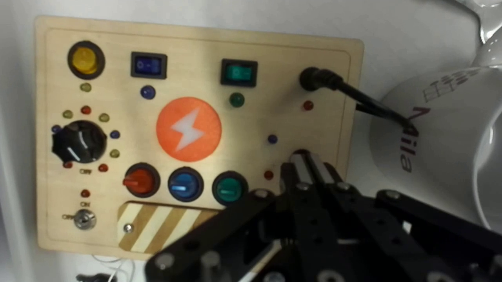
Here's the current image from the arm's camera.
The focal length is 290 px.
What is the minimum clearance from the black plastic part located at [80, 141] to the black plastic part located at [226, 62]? 8 cm
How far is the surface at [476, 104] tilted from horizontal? 87°
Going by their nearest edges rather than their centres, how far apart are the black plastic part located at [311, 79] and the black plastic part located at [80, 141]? 12 cm
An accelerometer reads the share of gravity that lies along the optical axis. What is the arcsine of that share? 81°
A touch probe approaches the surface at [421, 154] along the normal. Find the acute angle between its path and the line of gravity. 88°
